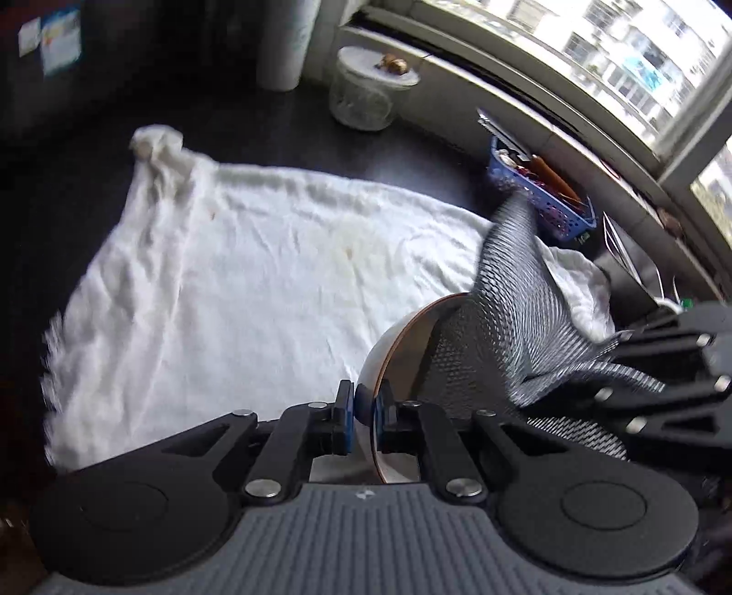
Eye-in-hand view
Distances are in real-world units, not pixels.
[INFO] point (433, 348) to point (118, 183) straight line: 31.2 cm
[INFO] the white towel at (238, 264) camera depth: 24.6 cm
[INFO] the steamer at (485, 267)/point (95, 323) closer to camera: not in this picture
